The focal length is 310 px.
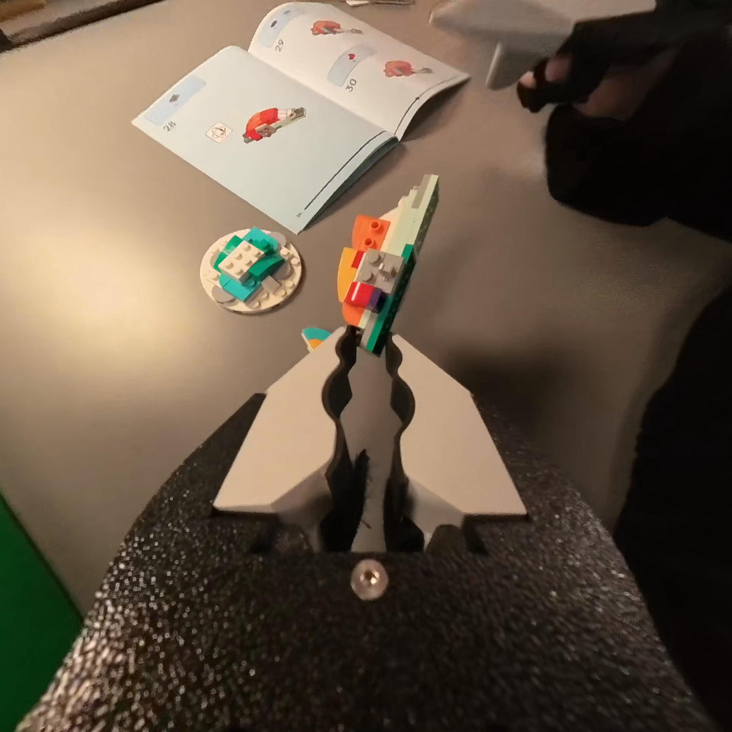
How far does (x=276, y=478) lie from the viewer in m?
0.070

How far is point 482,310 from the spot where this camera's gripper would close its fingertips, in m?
0.098

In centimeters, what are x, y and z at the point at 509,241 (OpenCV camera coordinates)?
(10.7, -9.2, 22.9)

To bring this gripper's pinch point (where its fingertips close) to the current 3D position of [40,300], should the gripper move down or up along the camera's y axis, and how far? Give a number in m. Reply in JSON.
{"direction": "up", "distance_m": 0.025}

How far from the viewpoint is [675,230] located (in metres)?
0.243

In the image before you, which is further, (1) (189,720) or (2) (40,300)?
(2) (40,300)

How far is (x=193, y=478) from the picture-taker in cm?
6.9

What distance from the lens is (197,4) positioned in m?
0.306

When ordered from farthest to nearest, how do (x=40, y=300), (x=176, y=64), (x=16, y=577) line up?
(x=176, y=64)
(x=40, y=300)
(x=16, y=577)

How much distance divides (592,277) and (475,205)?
101 mm

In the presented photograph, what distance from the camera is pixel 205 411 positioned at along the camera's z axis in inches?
6.80

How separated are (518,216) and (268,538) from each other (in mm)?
270

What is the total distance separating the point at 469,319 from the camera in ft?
0.669

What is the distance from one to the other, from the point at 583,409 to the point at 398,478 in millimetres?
169

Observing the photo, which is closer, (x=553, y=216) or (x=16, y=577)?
(x=16, y=577)

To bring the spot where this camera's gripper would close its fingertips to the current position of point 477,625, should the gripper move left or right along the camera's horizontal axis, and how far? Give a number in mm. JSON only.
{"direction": "right", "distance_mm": 16}

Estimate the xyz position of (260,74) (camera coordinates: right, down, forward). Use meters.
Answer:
(-0.089, -0.246, 0.260)

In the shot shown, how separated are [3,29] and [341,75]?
0.305 meters

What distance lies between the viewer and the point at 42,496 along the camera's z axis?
0.153m

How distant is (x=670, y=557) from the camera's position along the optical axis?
0.475 ft

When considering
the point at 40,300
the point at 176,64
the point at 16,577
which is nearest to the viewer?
the point at 16,577

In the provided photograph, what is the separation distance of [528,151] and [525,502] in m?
0.310

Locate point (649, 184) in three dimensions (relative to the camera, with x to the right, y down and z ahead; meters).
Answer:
(0.207, -0.132, 0.224)

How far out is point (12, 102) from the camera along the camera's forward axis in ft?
0.801

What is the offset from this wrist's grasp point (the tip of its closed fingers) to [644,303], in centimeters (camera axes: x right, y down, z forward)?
(19.6, -2.9, 6.4)

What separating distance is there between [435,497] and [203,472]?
2.08 inches

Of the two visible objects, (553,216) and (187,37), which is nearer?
(553,216)
